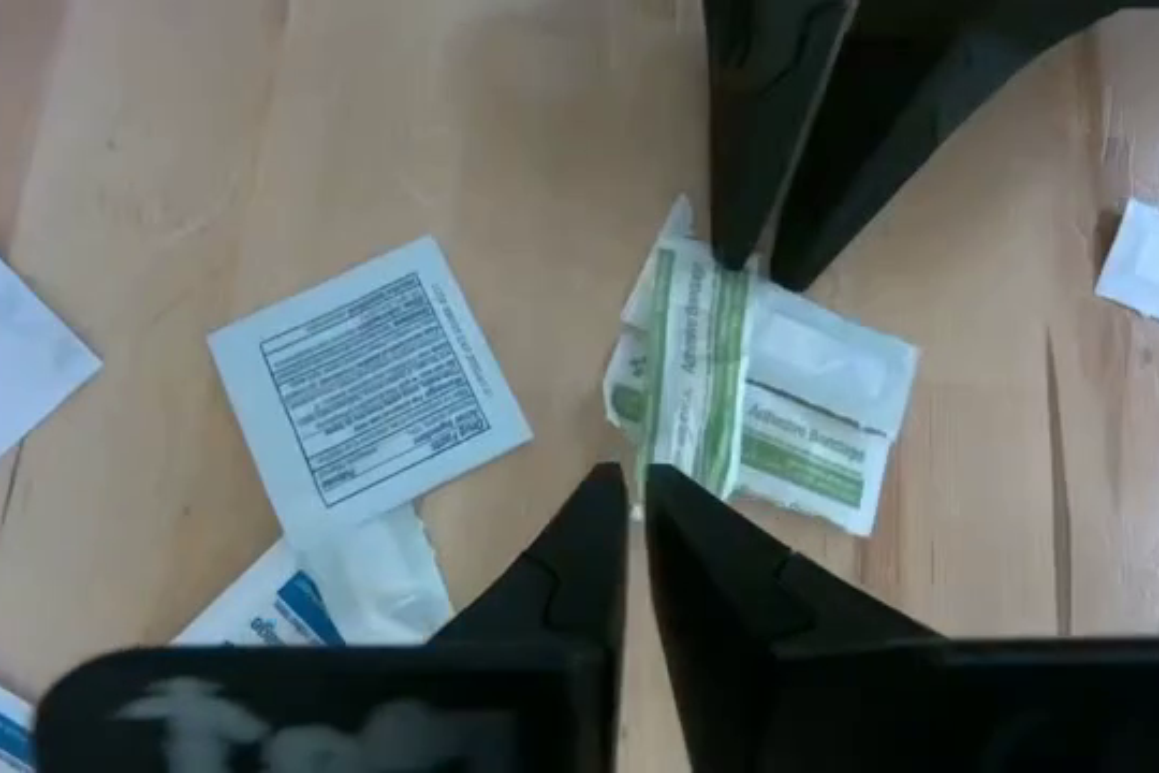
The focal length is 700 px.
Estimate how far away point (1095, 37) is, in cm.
16.8
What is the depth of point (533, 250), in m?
0.148
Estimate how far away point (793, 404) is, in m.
0.146
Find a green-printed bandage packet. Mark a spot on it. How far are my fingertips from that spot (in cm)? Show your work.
Where the fingertips would meet: pixel (649, 504), depth ~ 10.9 cm
Green-printed bandage packet: pixel (702, 321), depth ~ 14.8 cm
Forward = object depth - fingertip depth = 14.8 - 10.9 = 3.9 cm
Right of the fingertips ~ 1.5 cm
Down from the fingertips ~ -3.2 cm
Total distance = sqrt(forward**2 + right**2 + down**2) = sqrt(3.9**2 + 1.5**2 + (-3.2)**2) = 5.3 cm
